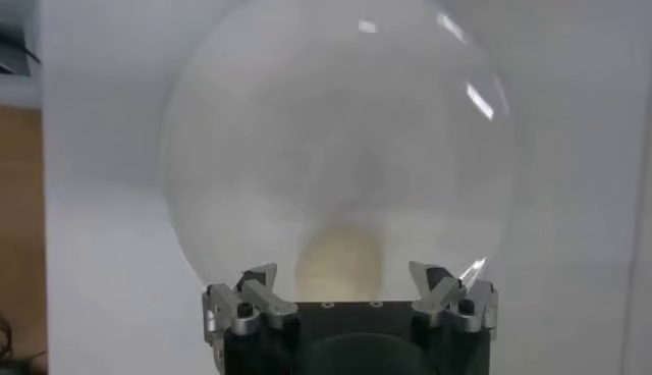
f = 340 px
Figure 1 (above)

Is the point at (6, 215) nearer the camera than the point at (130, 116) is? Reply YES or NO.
NO
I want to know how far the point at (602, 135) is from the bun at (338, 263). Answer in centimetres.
31.8 centimetres
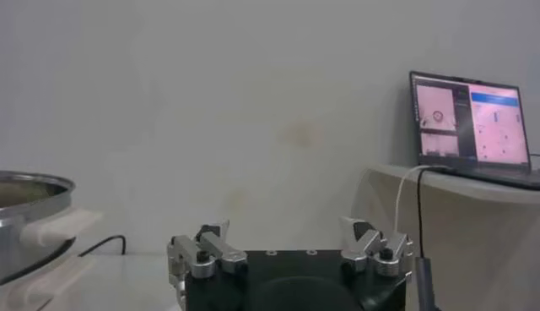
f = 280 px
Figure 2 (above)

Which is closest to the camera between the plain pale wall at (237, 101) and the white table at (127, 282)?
the white table
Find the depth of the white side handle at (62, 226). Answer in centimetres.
29.9 centimetres
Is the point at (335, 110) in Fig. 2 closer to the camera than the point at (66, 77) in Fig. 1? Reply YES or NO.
NO
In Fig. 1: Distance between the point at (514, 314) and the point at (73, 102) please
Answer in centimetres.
45.9 centimetres
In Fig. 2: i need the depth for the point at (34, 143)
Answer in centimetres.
63.0 centimetres
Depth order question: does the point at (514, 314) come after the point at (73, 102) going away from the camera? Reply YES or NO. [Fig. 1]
YES
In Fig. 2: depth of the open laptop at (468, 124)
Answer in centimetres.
79.6 centimetres
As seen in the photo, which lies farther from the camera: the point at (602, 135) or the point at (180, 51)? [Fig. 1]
the point at (602, 135)
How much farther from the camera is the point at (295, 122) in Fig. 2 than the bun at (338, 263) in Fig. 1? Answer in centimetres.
44.2 centimetres
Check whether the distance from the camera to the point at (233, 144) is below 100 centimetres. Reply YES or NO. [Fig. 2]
YES
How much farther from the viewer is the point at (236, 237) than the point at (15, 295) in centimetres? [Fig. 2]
45.6 centimetres
